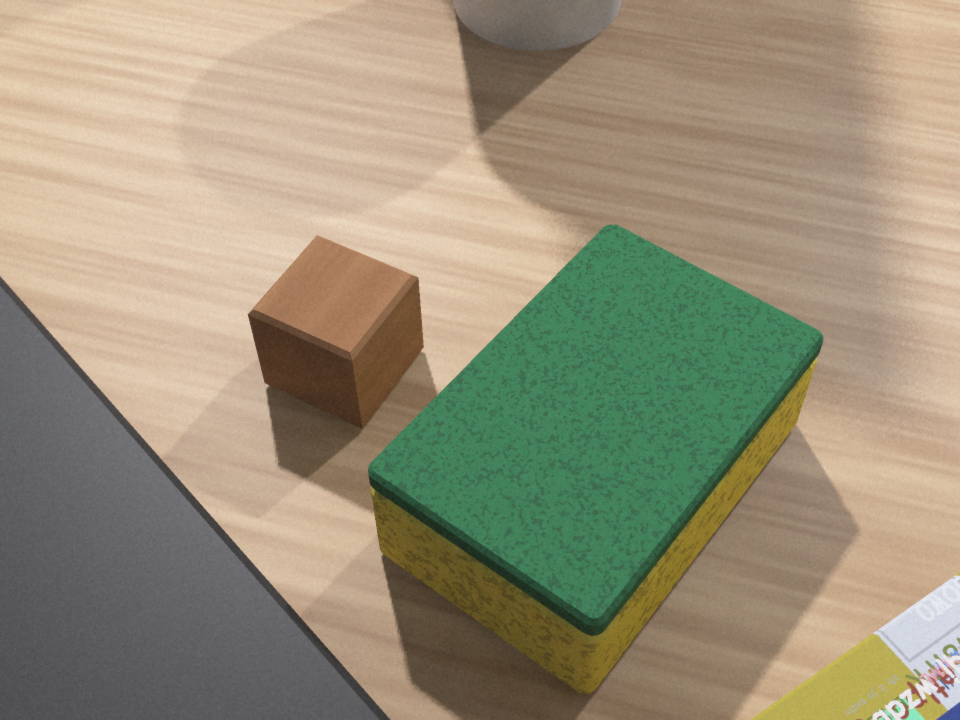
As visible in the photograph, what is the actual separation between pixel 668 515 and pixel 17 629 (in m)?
0.130

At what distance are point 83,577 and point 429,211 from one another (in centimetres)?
13.5

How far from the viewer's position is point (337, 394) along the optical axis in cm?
28.3

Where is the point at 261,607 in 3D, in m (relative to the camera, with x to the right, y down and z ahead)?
(-0.044, 0.050, 0.249)

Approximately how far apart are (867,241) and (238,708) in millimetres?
198

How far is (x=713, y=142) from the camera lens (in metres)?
0.349

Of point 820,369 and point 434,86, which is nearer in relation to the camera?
point 820,369

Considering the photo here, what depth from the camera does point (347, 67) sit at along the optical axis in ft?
1.219

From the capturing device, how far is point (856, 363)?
0.985ft

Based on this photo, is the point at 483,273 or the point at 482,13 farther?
the point at 482,13

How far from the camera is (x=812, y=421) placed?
290 mm

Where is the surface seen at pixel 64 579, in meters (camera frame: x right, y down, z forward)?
(-0.085, 0.045, 0.253)

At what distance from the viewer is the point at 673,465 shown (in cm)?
24.3

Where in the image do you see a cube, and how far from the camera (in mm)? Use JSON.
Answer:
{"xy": [338, 330], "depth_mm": 272}

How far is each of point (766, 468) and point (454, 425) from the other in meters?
0.078

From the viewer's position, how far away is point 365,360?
27.5 centimetres

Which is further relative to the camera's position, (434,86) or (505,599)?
(434,86)

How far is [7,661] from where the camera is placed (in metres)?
0.242
